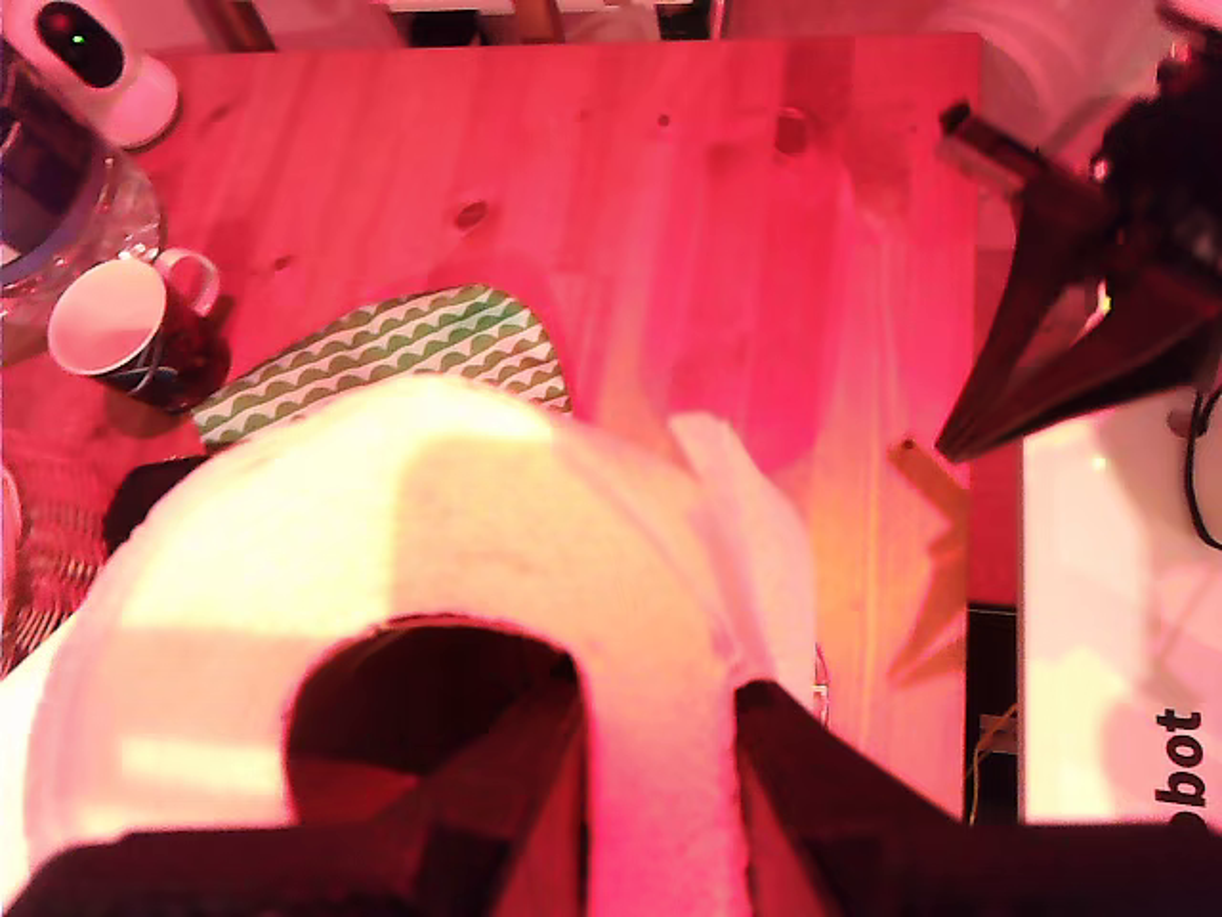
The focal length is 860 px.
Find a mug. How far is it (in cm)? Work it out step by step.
Pixel: (125, 333)
Endpoints: (127, 257), (144, 402)
Span in the image = sqrt((144 - 127)^2 + (402 - 257)^2) = 146 px
Actual span: about 9.3 cm
Distance from the camera = focal length * actual span / span in the image = 860 * 9.3 / 146 = 54.8 cm
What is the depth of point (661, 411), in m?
0.545
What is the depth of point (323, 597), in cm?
9.8
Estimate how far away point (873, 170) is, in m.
0.578
